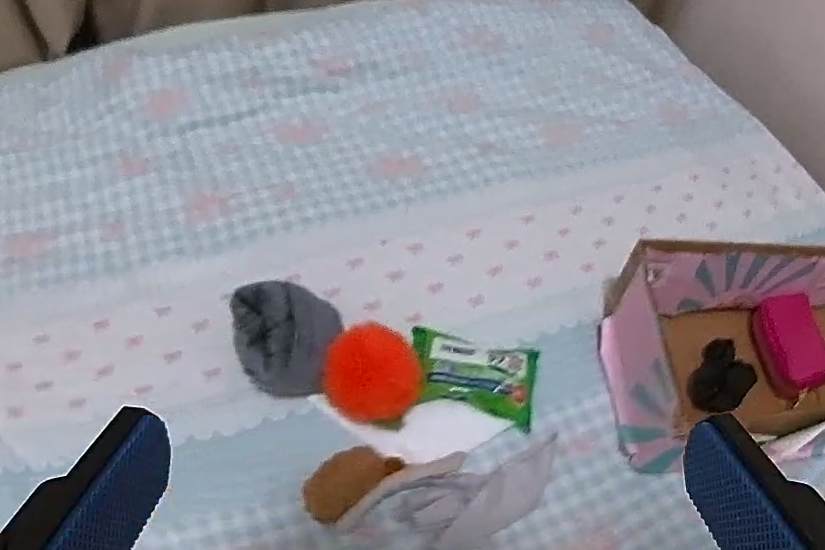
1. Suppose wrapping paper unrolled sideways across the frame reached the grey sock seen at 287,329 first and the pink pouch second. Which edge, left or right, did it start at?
left
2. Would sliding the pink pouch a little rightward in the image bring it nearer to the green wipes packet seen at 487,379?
no
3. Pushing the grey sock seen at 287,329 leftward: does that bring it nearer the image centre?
no
